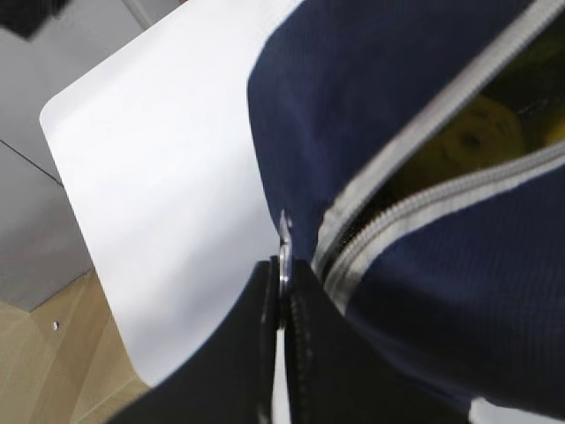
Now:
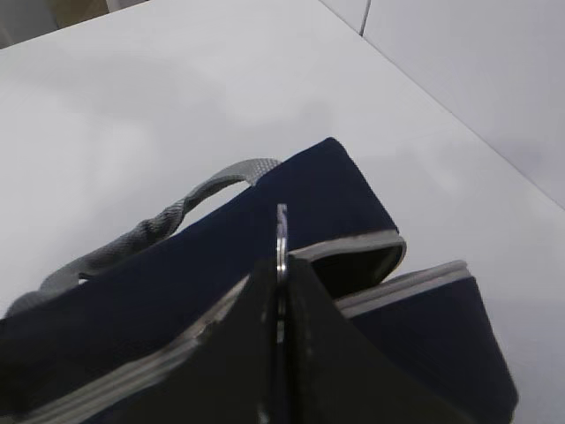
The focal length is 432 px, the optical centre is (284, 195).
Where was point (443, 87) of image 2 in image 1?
out of view
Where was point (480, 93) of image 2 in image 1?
out of view
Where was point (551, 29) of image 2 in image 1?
out of view
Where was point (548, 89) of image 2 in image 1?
out of view
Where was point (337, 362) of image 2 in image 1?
on the gripper
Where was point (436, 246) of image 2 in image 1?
out of view
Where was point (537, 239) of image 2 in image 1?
out of view
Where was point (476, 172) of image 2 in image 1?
out of view
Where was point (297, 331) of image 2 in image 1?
on the gripper
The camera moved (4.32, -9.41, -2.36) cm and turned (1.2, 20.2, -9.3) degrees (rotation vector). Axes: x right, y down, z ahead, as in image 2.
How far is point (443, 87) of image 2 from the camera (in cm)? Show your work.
In image 1: out of view, so can't triangulate
Depth ≈ 51.3 cm
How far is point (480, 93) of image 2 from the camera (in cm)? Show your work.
In image 1: out of view, so can't triangulate
Depth ≈ 47.3 cm
